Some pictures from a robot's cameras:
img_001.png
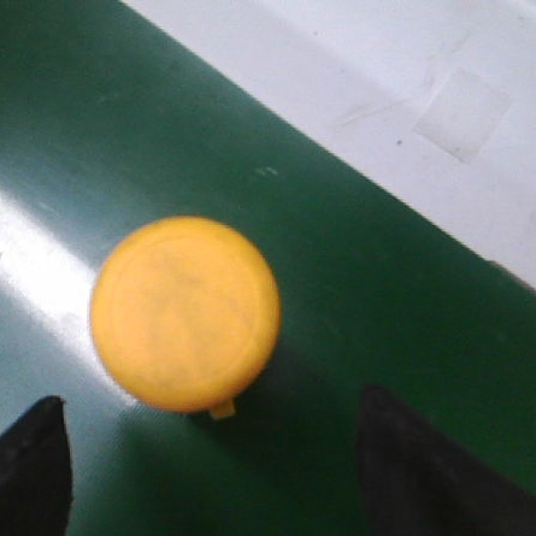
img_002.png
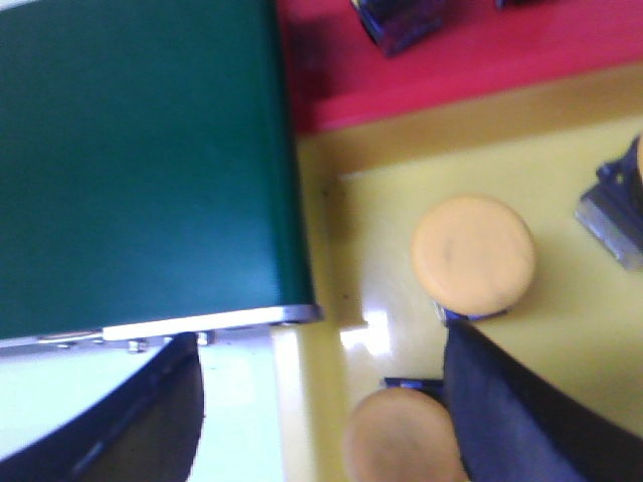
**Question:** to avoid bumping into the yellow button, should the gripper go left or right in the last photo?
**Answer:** left

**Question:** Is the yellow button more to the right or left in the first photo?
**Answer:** left

